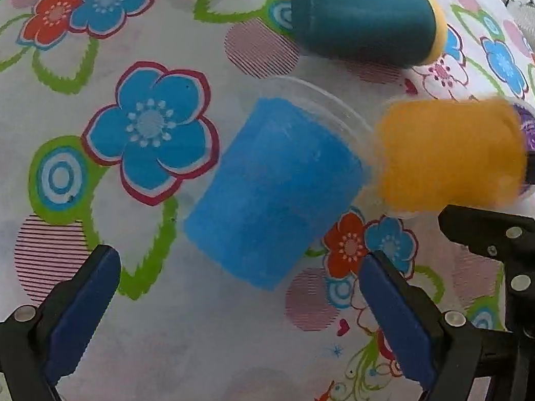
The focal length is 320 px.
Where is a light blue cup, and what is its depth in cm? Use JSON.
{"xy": [292, 170], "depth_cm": 12.2}
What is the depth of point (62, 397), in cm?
12.9
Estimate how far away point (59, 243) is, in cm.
16.2
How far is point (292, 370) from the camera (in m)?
0.149
